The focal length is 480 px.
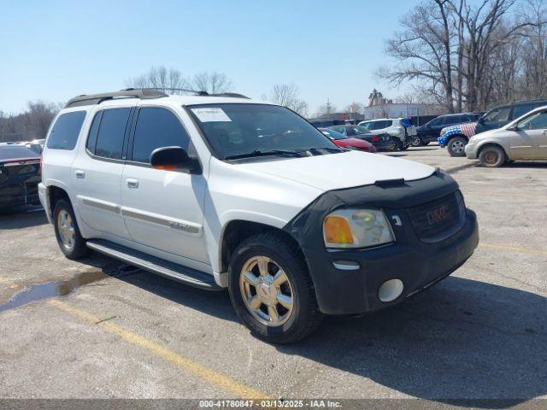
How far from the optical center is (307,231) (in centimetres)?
314

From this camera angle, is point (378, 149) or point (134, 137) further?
point (378, 149)

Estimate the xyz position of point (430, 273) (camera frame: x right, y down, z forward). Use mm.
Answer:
(1071, 470, 3271)

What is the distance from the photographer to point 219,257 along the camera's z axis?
379 centimetres

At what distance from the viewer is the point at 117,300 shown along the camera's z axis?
15.3ft

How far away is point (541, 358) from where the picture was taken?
10.5 ft

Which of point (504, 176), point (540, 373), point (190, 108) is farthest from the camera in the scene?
point (504, 176)

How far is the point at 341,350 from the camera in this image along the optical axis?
3461mm

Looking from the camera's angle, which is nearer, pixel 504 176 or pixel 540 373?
pixel 540 373

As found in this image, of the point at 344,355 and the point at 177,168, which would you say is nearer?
the point at 344,355

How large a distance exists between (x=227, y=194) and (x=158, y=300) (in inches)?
61.8

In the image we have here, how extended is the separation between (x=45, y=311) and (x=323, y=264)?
2.90 metres

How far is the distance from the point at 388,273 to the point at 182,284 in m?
2.61

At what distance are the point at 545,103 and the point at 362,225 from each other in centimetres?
1403

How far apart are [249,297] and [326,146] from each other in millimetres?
1800

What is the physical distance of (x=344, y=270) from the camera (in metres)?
3.05

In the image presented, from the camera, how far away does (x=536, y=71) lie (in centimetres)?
5253

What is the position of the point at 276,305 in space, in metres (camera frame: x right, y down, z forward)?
(0.02, 0.74, 3.53)

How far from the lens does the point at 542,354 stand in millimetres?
3254

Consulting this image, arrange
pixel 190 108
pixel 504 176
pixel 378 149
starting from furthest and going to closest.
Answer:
pixel 378 149 > pixel 504 176 > pixel 190 108

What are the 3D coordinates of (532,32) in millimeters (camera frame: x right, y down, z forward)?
(26233, -17474, 48594)

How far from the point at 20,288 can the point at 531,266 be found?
5468 mm

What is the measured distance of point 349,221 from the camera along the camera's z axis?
311 centimetres
